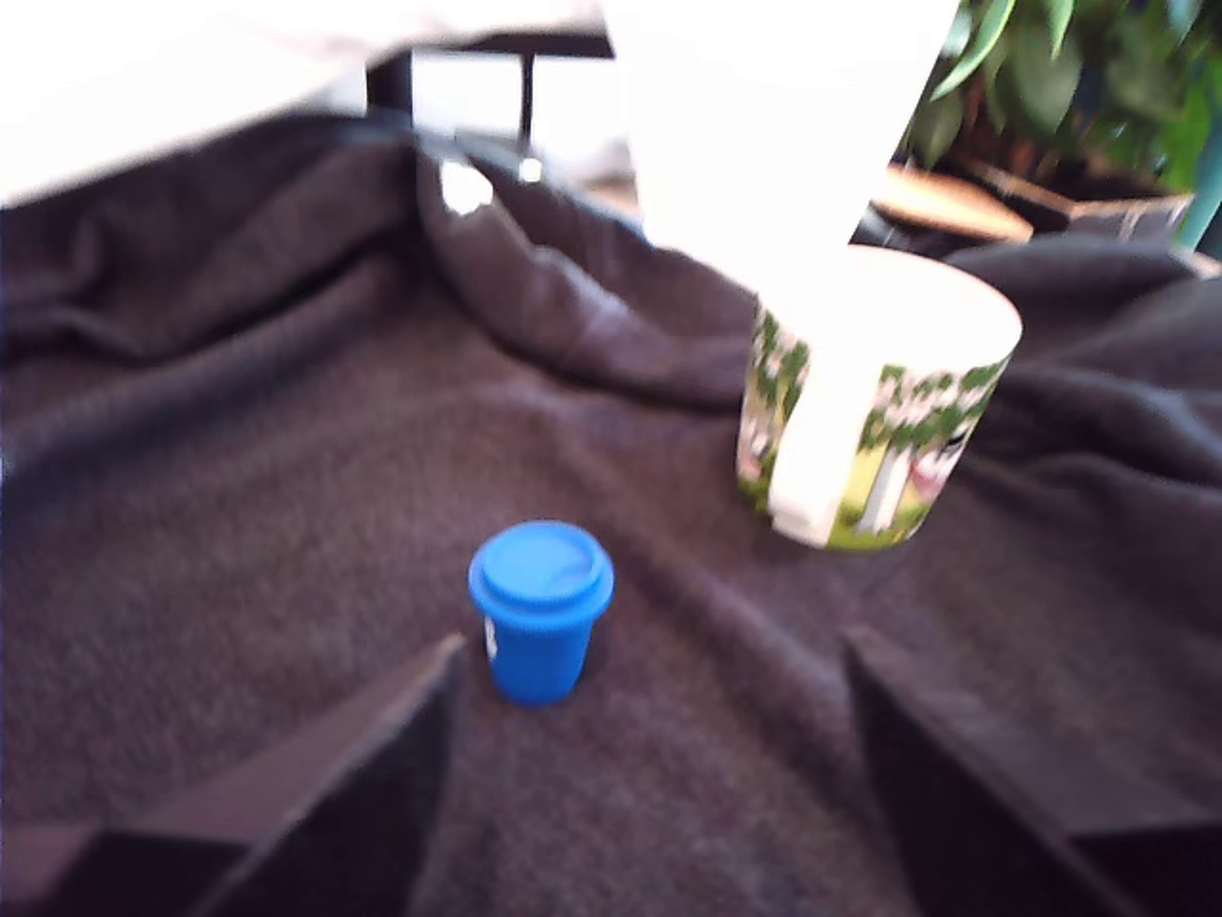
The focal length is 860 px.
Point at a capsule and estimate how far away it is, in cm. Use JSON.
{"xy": [539, 608], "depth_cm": 20.0}
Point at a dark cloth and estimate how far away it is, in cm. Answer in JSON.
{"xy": [230, 572], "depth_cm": 25.0}
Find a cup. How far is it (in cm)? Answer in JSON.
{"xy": [869, 411], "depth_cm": 25.5}
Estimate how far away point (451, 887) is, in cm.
18.2
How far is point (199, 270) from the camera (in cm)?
34.6
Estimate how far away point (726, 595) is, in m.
0.260
